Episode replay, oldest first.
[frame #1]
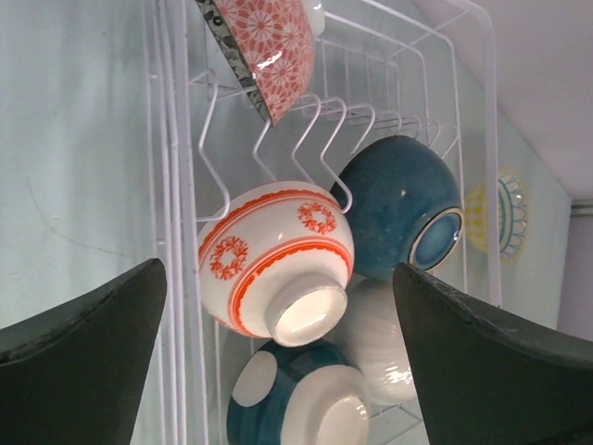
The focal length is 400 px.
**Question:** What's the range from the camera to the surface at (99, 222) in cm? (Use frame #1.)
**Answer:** 25.7 centimetres.

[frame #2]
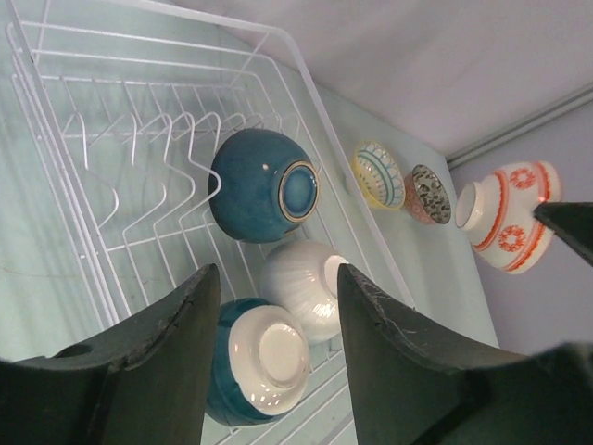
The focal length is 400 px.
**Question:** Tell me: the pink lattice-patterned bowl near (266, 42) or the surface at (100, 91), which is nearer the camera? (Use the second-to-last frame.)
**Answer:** The pink lattice-patterned bowl near (266, 42).

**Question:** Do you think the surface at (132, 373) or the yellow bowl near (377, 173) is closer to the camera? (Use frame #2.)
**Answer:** The surface at (132, 373).

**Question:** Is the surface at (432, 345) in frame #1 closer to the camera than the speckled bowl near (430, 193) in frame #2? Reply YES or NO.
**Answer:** YES.

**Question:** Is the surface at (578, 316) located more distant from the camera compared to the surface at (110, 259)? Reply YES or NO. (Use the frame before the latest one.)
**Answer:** YES.

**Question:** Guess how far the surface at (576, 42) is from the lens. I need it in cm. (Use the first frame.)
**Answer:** 48.5 centimetres.

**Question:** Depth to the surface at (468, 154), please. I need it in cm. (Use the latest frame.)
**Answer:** 97.4 centimetres.

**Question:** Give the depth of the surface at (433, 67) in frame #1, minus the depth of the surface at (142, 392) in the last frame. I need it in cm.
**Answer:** 44.6 centimetres.

